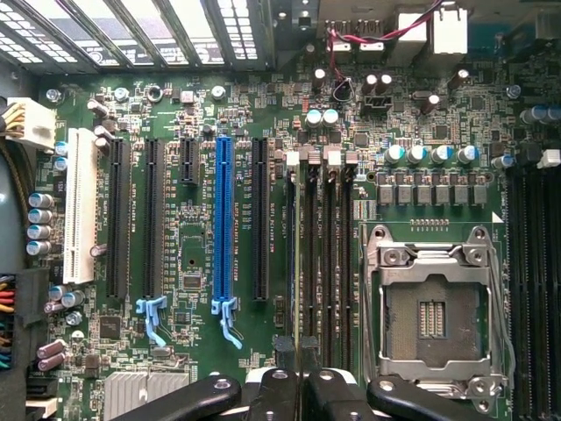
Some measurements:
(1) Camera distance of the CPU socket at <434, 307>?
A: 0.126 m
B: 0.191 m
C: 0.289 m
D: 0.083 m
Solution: B: 0.191 m
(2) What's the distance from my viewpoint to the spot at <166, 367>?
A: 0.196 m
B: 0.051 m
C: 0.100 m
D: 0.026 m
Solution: A: 0.196 m
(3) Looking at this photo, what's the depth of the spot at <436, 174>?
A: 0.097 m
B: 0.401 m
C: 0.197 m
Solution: C: 0.197 m
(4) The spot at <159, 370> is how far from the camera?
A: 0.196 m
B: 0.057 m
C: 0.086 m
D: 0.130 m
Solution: A: 0.196 m
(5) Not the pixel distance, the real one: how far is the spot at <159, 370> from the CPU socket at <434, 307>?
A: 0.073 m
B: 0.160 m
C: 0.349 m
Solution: B: 0.160 m
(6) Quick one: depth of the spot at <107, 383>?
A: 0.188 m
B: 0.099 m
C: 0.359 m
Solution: A: 0.188 m
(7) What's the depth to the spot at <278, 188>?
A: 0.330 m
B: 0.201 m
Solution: B: 0.201 m
